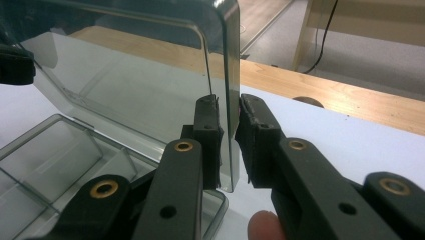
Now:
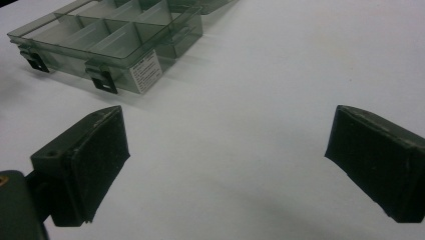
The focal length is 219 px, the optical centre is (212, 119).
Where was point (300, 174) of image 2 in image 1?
out of view
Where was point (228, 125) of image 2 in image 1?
out of view
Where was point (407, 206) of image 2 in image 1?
on the gripper
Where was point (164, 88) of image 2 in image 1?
out of view
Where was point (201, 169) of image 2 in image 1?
out of view
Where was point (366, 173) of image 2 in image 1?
on the gripper
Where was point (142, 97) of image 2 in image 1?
out of view
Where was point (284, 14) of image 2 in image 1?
hidden
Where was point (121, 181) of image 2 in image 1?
out of view
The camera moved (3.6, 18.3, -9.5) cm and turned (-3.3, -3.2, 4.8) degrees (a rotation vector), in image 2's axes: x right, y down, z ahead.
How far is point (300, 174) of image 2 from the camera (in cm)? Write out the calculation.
In image 1: out of view, so can't triangulate
Depth: about 13.7 cm
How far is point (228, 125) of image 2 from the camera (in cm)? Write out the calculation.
In image 1: out of view, so can't triangulate
Depth: about 17.4 cm
